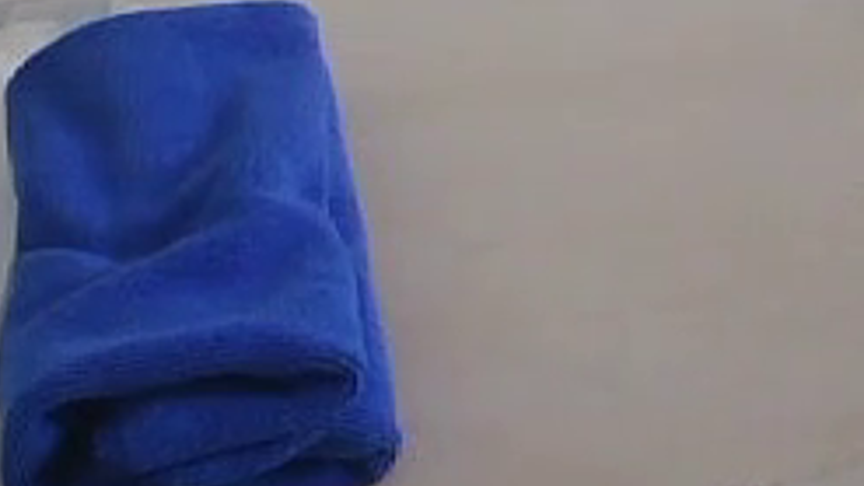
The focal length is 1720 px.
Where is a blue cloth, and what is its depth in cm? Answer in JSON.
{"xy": [194, 372], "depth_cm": 33.8}
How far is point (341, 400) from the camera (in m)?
0.341
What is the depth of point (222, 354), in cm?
33.8
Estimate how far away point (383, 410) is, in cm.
34.7
